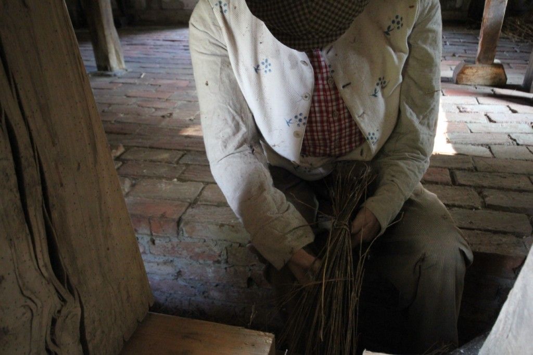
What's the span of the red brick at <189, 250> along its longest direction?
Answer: 0.22m
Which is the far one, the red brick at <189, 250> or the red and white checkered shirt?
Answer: the red brick
